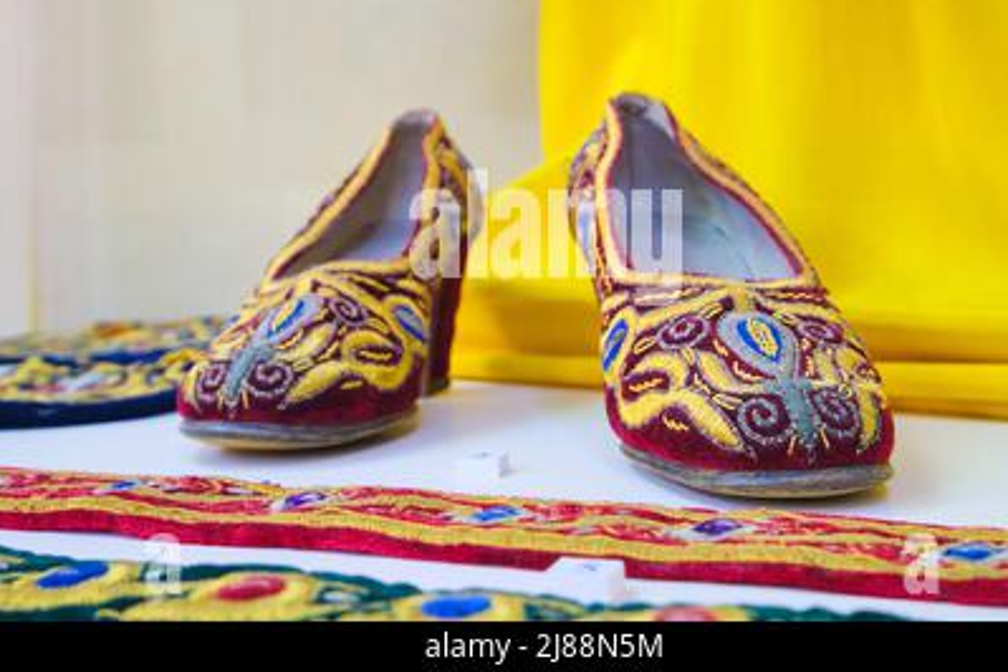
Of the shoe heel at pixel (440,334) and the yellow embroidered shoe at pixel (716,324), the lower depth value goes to the yellow embroidered shoe.
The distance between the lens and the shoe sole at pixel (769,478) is 45 centimetres.
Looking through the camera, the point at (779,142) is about 66 centimetres away.
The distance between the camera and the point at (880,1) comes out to 67 centimetres.
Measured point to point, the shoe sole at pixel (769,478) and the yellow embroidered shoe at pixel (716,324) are 6 centimetres apart.
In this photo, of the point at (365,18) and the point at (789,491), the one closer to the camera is the point at (789,491).
